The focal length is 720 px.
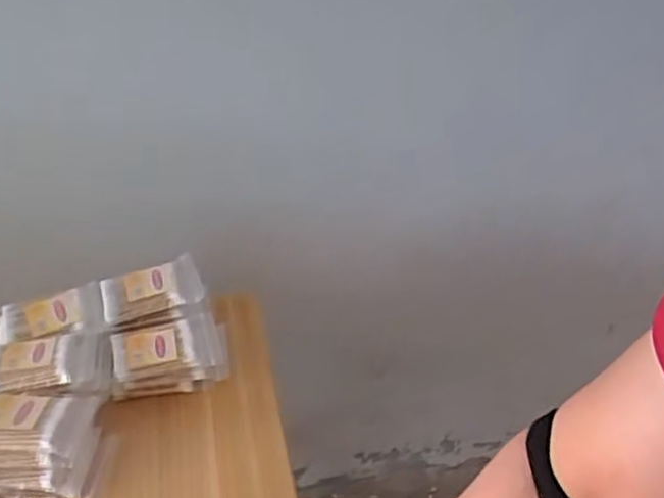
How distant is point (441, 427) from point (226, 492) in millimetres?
463

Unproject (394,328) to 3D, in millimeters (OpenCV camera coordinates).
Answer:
(72, 92, 831)

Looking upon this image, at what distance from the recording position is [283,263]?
77.5 cm

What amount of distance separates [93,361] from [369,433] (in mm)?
425

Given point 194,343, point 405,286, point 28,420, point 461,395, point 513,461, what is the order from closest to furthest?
point 513,461 → point 28,420 → point 194,343 → point 405,286 → point 461,395

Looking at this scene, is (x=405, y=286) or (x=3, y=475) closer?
(x=3, y=475)

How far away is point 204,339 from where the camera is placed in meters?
0.579

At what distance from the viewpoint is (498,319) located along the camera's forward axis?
0.852 meters

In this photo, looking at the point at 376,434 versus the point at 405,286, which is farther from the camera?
the point at 376,434

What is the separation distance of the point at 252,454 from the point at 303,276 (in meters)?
0.289

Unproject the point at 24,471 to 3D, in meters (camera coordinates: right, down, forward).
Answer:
(-0.224, 0.163, 0.510)

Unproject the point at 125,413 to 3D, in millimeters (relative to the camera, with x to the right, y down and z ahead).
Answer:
(-171, 137, 585)

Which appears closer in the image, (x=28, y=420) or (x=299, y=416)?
(x=28, y=420)

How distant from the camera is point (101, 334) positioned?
58.8cm

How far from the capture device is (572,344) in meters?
0.889

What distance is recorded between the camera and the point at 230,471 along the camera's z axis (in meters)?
0.526

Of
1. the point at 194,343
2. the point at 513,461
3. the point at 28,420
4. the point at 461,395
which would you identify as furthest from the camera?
the point at 461,395

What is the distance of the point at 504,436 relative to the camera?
37.55 inches

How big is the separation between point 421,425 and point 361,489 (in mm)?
143

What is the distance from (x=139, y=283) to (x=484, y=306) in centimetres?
41.6

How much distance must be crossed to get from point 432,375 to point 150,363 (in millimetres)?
408

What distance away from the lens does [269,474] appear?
1.706 ft

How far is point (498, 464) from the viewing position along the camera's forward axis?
35.8 cm
